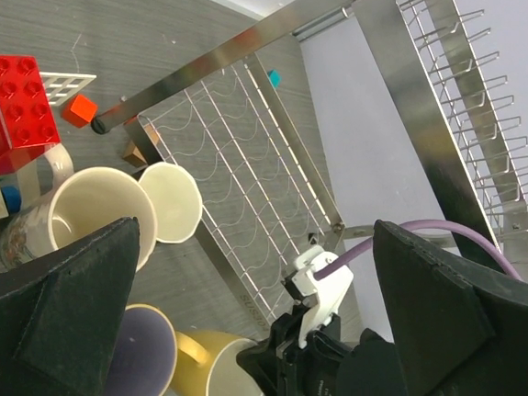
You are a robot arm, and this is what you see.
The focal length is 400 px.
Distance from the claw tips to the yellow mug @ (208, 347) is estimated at 293mm.
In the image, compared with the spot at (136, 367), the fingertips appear higher.
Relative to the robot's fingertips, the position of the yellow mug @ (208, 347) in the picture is lower.
